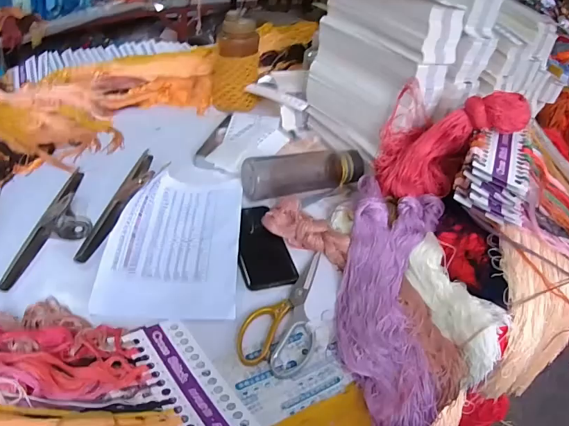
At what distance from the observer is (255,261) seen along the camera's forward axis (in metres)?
0.625

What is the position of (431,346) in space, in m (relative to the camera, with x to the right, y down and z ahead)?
(0.189, 0.171, 0.510)

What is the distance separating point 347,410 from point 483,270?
29.6cm

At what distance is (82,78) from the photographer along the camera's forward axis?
2.901 ft

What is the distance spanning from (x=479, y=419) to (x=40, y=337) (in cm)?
86.3

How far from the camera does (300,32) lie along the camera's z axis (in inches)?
46.22

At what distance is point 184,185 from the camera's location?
0.748 meters

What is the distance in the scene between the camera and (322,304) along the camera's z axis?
1.910ft

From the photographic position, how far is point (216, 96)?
96.6cm

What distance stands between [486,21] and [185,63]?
0.736 meters

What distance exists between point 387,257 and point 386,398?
20.3 cm

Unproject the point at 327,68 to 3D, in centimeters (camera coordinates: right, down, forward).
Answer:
(7.9, -28.0, 78.7)

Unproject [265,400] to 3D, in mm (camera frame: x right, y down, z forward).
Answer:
(-25, 219, 468)

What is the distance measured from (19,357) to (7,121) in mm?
543

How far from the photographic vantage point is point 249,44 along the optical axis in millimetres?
901

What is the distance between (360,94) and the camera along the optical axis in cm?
73.9

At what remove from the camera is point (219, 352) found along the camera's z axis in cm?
50.7

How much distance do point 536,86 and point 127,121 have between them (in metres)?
0.928
